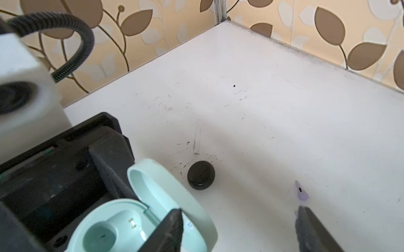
how about the mint charging case @ 108,238, is it farther than 51 millimetres from the camera
Reply YES or NO.
Answer:
YES
distance camera the round black case @ 201,175
Roughly is fine. Don't use digits.
Answer:
three hundred seventy-four millimetres
Say the depth of the surface at 295,202. Roughly is fine. Don't use digits.
Answer:
three hundred thirty-three millimetres
If I'm looking through this camera, how far away is the surface at 203,247? Roughly is fine. Don't use digits.
Answer:
one hundred seven millimetres
camera distance: the surface at 47,158 less than the surface at 222,70? Reply YES or NO.
Answer:
YES
